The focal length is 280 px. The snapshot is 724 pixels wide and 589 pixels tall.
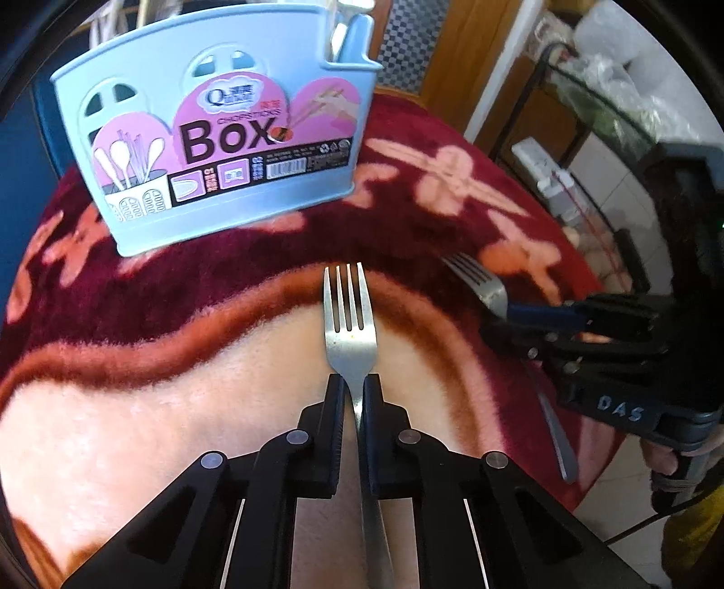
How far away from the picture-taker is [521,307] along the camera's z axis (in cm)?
15.7

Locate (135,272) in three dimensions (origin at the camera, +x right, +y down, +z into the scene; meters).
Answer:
(-0.139, -0.024, 0.134)

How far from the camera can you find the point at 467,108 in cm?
111.6

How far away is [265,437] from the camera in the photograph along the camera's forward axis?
106 millimetres

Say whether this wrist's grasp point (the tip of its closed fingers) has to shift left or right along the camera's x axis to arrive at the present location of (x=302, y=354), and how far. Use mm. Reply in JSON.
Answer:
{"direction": "left", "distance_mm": 25}

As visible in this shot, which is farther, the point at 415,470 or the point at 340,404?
the point at 340,404

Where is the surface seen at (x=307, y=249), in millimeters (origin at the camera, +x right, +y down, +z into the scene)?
(-29, -36, 161)

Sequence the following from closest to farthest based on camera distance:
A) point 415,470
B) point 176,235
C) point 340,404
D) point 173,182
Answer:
point 415,470
point 340,404
point 173,182
point 176,235

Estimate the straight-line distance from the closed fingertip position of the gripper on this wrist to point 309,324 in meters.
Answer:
0.036

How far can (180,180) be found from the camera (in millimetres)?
122

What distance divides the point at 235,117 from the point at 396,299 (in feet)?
0.436

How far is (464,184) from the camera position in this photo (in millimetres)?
249

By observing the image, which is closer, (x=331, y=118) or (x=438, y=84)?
(x=331, y=118)

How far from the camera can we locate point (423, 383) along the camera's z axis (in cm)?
13.1

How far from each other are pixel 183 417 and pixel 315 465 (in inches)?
2.83

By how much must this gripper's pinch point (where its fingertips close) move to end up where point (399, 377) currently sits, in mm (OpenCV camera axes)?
(21, -3, 0)

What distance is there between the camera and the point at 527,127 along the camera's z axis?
75.3 cm

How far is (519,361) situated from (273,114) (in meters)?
0.200

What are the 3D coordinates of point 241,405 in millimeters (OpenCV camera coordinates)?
(-50, 42, 110)

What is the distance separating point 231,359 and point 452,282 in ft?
0.438

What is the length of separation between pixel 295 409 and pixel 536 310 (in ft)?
0.491

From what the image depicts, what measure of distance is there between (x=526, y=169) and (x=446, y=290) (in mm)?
390

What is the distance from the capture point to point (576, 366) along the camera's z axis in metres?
0.085

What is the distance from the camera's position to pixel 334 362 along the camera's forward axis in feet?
0.411

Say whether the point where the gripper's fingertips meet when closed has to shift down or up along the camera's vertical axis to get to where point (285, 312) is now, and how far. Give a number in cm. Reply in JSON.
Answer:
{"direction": "up", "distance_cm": 3.4}

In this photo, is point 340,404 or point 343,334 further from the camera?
point 343,334

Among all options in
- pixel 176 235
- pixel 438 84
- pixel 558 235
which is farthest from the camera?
pixel 438 84
